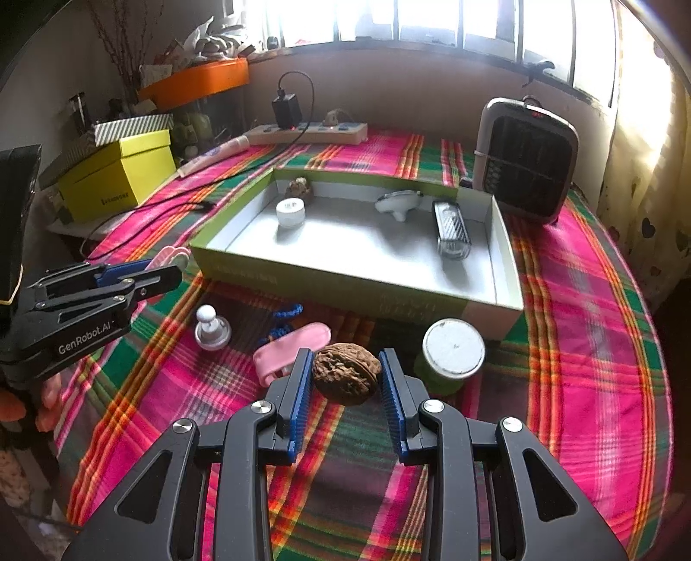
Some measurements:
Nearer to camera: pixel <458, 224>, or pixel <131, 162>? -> pixel <458, 224>
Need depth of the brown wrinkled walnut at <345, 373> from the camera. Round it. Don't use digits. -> ten centimetres
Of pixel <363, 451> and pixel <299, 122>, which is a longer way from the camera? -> pixel <299, 122>
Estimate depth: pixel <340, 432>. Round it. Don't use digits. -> thirteen centimetres
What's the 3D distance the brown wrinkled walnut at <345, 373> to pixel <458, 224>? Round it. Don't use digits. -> seventeen centimetres
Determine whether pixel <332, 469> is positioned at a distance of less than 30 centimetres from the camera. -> yes
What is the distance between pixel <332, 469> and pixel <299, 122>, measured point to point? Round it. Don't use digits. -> fifty-six centimetres
